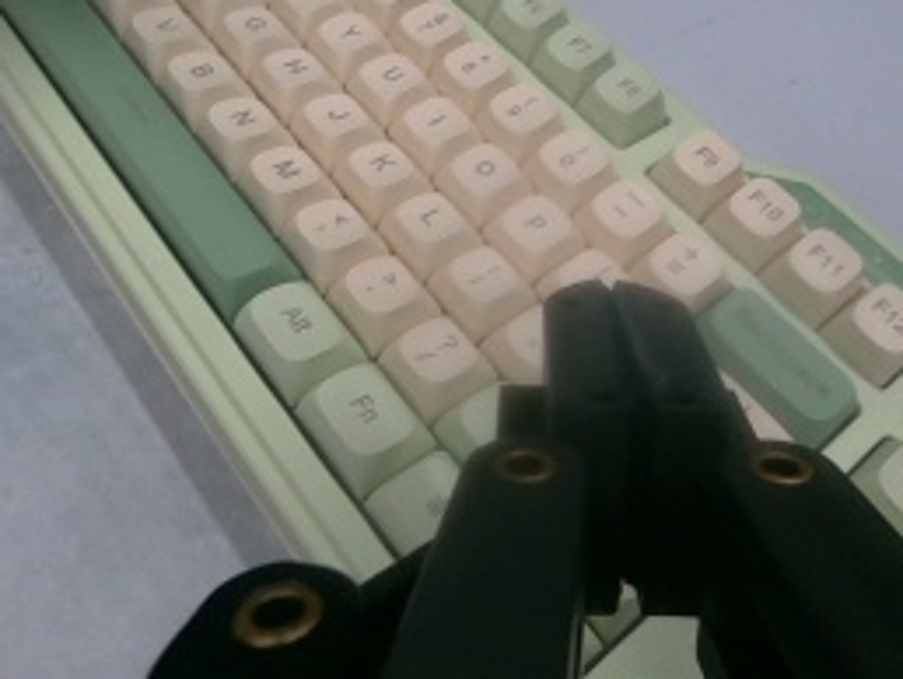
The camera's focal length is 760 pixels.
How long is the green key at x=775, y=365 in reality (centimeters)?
3.6 centimeters
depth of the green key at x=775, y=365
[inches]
6.2 inches
